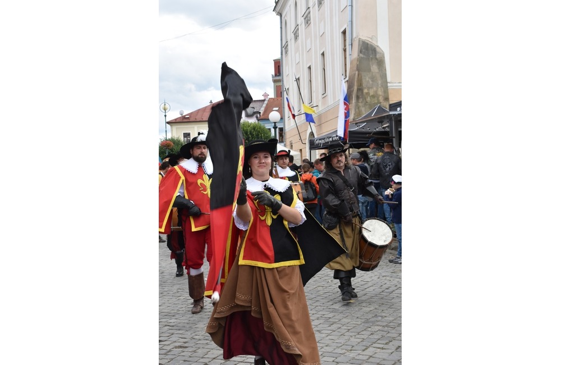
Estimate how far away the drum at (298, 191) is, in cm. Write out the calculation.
Opposite edges: (292, 182), (302, 200)
Physical span ≈ 37.7 cm
Span in pixels = √((302 - 292)² + (200 - 182)²) = 21 px
Focal length ≈ 550 px
Depth = focal length · physical span / span in pixels = 550 · 37.7 / 21 = 987.4 cm
